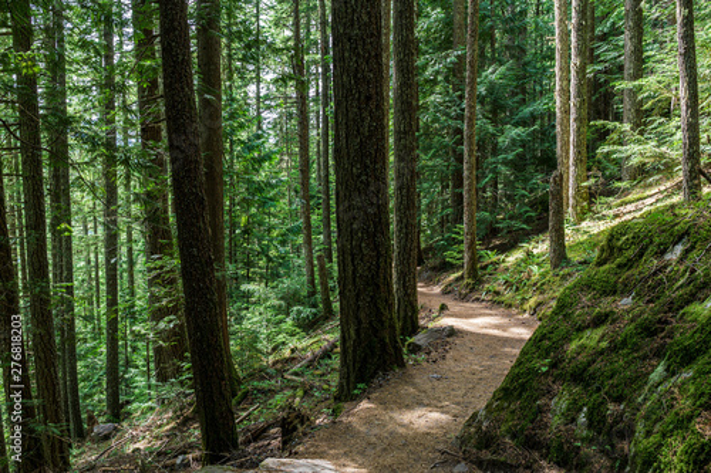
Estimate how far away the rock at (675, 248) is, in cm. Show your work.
Endpoints: (686, 239), (665, 260)
True size: about 24.4 cm
Apparent size = sqrt((686 - 665)^2 + (260 - 239)^2) = 30 px
Focal length: about 370 px
Distance from the camera = focal length * true size / apparent size = 370 * 24.4 / 30 = 300.9 cm
